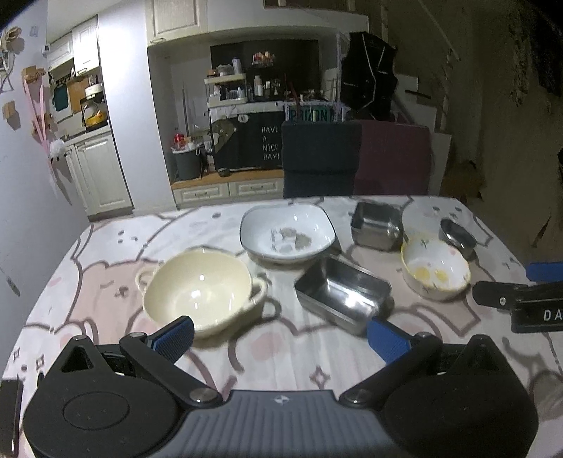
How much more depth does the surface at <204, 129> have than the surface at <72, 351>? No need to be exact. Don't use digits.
two hundred seven centimetres
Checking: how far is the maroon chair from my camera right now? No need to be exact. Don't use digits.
one hundred eighty-nine centimetres
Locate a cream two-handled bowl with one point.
<200, 292>
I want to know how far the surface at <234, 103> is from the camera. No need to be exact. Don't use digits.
one hundred eighty-one centimetres
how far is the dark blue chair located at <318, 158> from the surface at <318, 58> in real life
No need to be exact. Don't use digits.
one hundred forty-two centimetres
